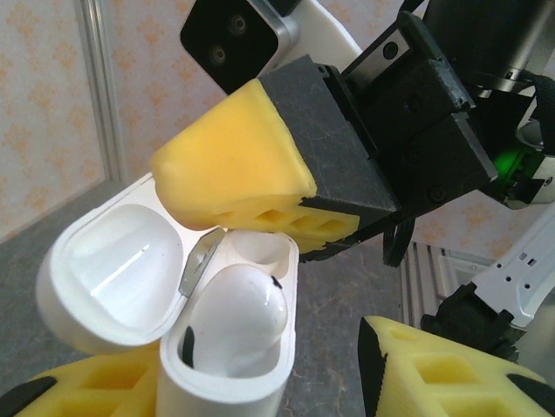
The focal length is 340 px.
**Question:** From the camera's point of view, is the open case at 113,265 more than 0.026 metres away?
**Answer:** Yes

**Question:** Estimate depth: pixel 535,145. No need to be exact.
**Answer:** 20 centimetres

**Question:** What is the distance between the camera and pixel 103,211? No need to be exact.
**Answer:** 6 centimetres

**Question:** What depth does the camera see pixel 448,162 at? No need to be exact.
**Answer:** 11 centimetres

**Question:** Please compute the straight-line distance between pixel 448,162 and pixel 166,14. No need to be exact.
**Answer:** 70 centimetres

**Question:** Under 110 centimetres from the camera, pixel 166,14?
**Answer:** Yes

